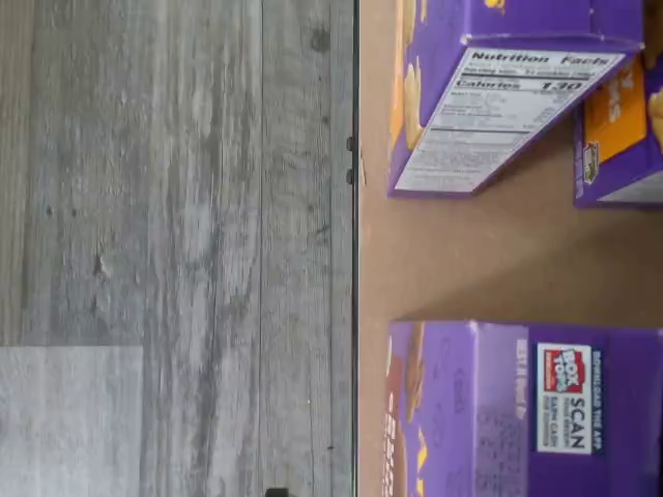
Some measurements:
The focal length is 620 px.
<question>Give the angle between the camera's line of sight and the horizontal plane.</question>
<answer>83°.</answer>
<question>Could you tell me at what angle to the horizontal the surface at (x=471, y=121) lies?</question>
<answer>90°.</answer>
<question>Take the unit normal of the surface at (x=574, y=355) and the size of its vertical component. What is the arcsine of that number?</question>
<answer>86°.</answer>
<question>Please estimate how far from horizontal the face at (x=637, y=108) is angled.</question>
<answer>88°.</answer>
